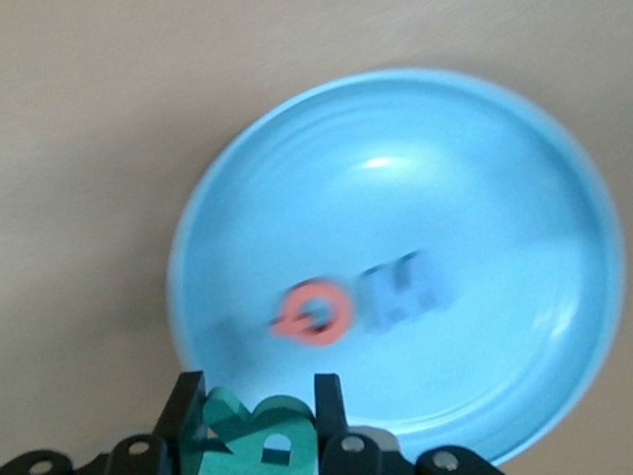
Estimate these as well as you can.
Query: How far from the camera would you say the point at column 6, row 48 is? Measure in centimeters. Answer in a sentence.
Result: By my estimate, the point at column 6, row 48 is 23.4 cm from the camera.
Query: i need the depth for the point at column 45, row 73
Measure in centimeters. Answer in a sentence.
Result: Along the camera's viewing axis, the point at column 45, row 73 is 23.8 cm out.
Query: need distance the point at column 165, row 375 to the point at column 534, row 11
Measure in centimeters. Answer in a sentence.
Result: The actual distance between the point at column 165, row 375 and the point at column 534, row 11 is close to 25.0 cm.
